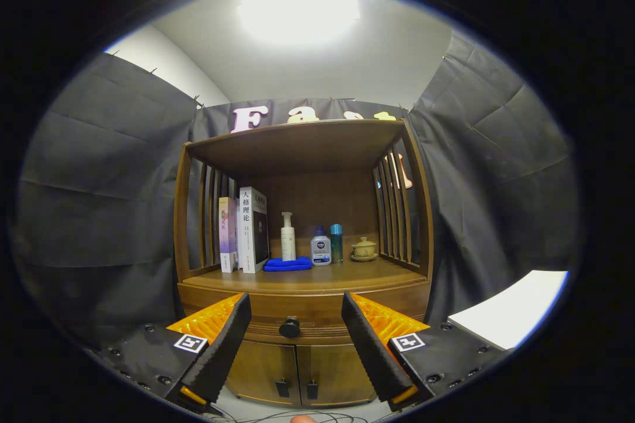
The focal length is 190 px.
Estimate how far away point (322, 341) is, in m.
0.305
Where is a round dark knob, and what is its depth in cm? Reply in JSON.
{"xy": [291, 326], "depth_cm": 28.1}
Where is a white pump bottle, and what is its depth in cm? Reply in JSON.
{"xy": [288, 231], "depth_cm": 60.6}
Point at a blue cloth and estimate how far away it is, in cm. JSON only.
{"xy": [275, 265], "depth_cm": 52.7}
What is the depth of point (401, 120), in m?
0.368
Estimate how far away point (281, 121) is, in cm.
144.4
